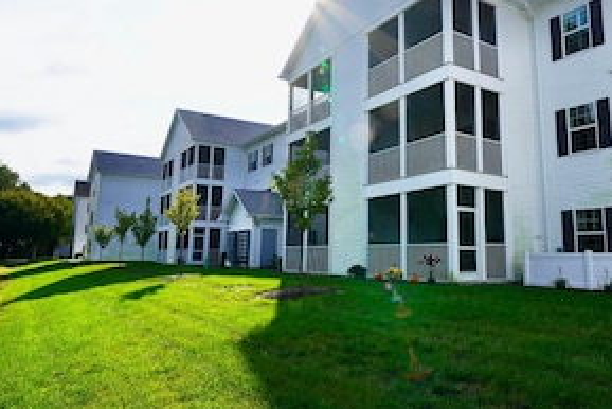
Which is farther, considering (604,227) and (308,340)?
(604,227)

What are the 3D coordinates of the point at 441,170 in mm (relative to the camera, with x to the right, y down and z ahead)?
(4150, -1059, 14409)

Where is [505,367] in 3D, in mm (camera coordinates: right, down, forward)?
(2084, 1652, 5007)

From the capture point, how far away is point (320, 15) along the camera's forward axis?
21960mm

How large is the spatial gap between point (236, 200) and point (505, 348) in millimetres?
23217

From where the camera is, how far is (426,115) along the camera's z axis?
18566mm

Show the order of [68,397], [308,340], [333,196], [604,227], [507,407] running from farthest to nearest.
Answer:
1. [333,196]
2. [604,227]
3. [308,340]
4. [68,397]
5. [507,407]

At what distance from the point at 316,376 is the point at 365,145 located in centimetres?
1407

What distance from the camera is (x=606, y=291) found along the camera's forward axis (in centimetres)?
1138

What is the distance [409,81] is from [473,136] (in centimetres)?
303

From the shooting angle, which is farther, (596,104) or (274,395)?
(596,104)

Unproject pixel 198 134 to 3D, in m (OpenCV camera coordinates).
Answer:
(-6.96, -4.91, 34.56)

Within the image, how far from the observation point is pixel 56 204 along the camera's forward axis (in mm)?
55865

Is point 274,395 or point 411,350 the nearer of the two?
point 274,395

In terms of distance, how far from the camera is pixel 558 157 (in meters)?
15.0

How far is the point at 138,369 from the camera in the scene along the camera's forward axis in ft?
20.0

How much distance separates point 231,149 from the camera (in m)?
35.1

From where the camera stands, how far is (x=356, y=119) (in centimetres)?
1901

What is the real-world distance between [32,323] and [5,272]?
2947 centimetres

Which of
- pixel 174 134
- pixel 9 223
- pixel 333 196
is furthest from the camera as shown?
pixel 9 223

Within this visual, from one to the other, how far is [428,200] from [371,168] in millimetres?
2426

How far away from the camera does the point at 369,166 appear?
18033 mm

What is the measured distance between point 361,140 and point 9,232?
4686cm
